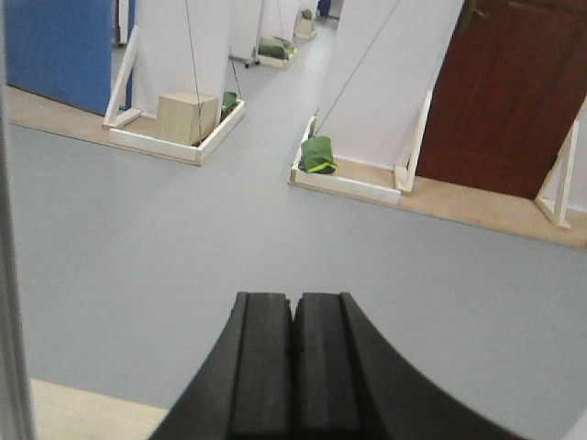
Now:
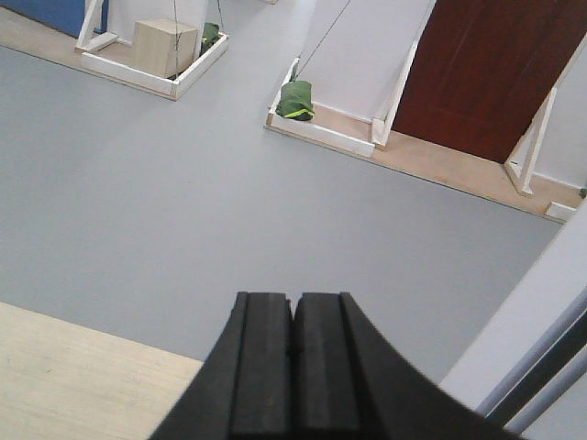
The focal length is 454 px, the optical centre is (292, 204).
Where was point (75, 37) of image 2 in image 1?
[102, 115]
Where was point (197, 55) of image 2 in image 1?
[218, 121]
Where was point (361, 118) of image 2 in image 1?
[383, 167]
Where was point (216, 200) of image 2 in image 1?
[248, 260]
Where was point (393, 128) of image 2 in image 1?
[417, 174]
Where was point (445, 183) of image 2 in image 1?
[477, 225]
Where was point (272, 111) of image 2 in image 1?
[295, 167]
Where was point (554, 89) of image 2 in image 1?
[576, 122]
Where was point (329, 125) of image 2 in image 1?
[352, 175]
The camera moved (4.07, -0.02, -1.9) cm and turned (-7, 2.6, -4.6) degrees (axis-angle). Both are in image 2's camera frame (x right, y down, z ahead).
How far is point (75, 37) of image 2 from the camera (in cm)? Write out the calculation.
In image 1: (102, 115)
Lens distortion: small
With the camera's turn undone = (102, 115) rotated by (7, -2.6, 4.6) degrees = (81, 36)
Disparity in x = 81 - 75 = 6 px, too small to triangulate
Estimated depth ~ 281.0 cm
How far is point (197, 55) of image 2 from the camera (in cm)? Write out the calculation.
In image 1: (218, 121)
Lens distortion: small
With the camera's turn undone = (218, 121) rotated by (7, -2.6, 4.6) degrees = (203, 54)
Disparity in x = 203 - 197 = 6 px, too small to triangulate
Estimated depth ~ 295.5 cm
